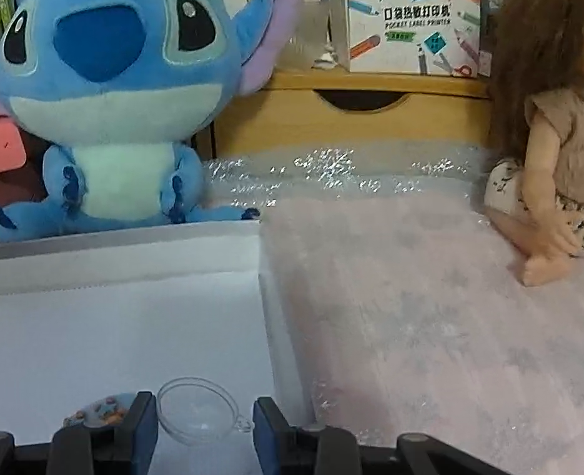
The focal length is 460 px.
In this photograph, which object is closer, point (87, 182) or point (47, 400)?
point (47, 400)

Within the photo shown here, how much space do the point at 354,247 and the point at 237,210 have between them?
7.7cm

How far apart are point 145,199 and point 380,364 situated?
15.5 cm

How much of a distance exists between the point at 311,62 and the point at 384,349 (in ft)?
0.78

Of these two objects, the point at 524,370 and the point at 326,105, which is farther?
the point at 326,105

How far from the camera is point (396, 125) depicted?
1.190 ft

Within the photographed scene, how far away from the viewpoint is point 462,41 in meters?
0.35

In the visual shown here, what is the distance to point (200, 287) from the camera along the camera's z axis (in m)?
0.25

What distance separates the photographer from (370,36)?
1.112ft

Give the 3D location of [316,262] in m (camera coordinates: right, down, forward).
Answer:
(0.015, 0.015, 0.278)

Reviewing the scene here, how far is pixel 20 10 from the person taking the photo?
210 millimetres

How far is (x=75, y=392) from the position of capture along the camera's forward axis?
0.18 m

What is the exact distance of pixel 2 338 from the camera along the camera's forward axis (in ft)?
0.68

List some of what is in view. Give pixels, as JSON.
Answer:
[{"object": "clear plastic half-shell", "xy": [201, 410]}]

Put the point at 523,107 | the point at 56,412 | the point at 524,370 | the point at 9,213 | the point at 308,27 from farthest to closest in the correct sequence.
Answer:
1. the point at 308,27
2. the point at 523,107
3. the point at 9,213
4. the point at 524,370
5. the point at 56,412

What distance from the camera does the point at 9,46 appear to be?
0.21 metres

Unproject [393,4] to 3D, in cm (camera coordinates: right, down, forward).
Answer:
(8.6, -18.3, 32.8)

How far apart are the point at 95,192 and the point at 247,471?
6.78 inches
